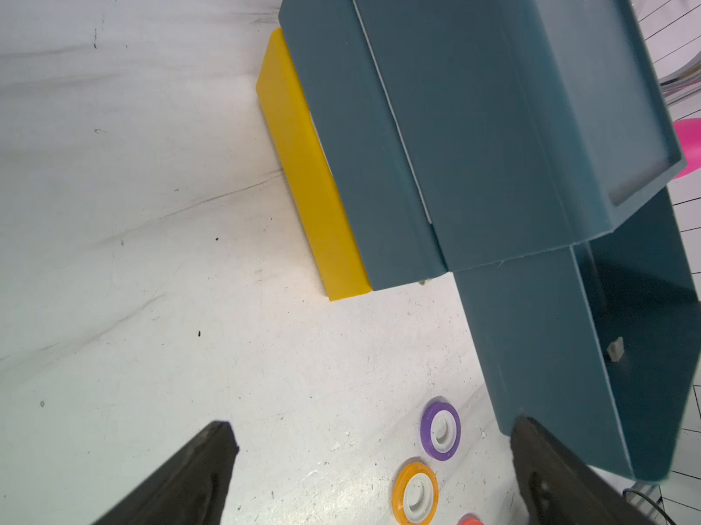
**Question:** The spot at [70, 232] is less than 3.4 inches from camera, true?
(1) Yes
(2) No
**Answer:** (2)

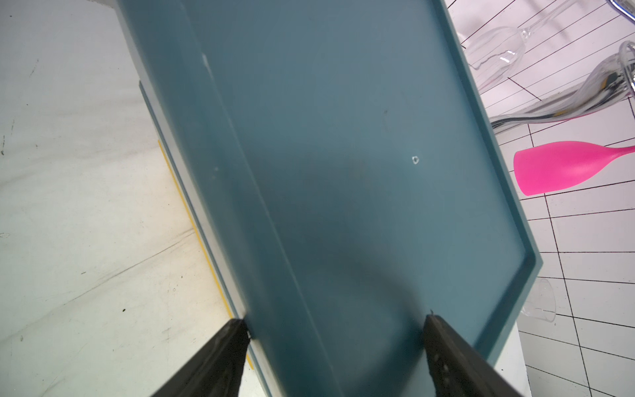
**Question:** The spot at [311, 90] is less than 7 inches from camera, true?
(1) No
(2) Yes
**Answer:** (2)

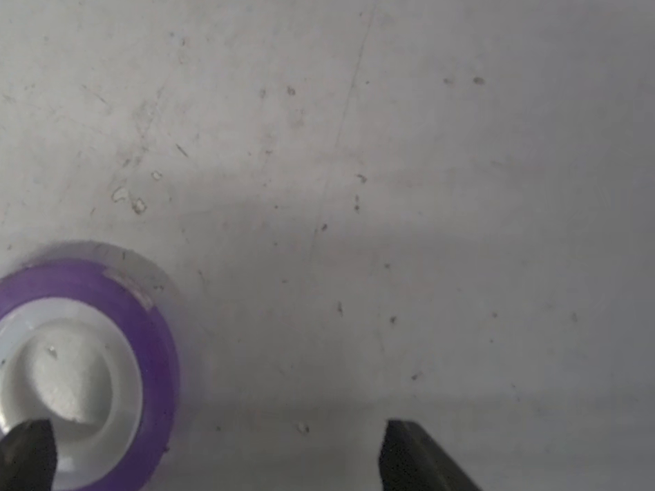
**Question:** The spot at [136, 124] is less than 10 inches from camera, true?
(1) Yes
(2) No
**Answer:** (1)

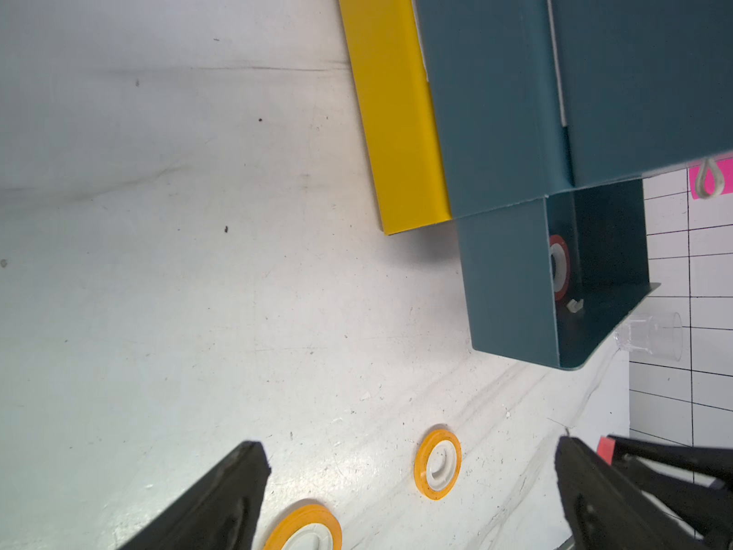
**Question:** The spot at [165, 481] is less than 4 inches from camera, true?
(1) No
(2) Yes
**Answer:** (1)

